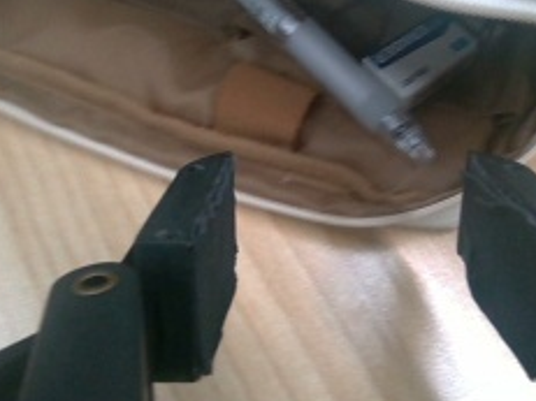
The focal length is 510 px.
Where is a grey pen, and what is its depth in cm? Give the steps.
Position in the image: (363, 93)
Edge pixels: (291, 54), (319, 26)
Apparent size = sqrt((319 - 291)**2 + (54 - 26)**2) = 40 px
Real size ~ 1.1 cm
Depth = focal length * real size / apparent size = 510 * 1.1 / 40 = 14.0 cm
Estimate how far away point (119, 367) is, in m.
0.054
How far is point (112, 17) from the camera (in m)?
0.167
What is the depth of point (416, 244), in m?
0.140
